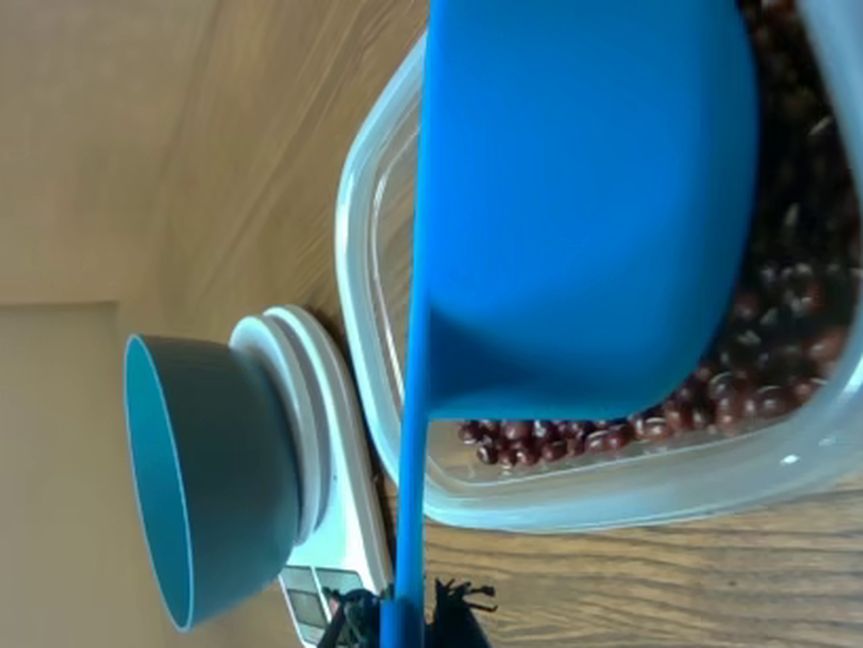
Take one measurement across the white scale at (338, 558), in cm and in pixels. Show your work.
True size ≈ 16.6 cm
Opposite edges: (281, 308), (339, 589)
Apparent size = √((339 − 281)² + (589 − 308)²) = 287 px
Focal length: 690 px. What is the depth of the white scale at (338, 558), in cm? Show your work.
Depth = focal length × true size / apparent size = 690 × 16.6 / 287 = 39.9 cm
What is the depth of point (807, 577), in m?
0.176
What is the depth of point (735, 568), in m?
0.194
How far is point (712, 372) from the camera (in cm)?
14.9
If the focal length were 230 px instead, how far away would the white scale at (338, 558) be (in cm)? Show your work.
Depth = focal length × true size / apparent size = 230 × 16.6 / 287 = 13.3 cm
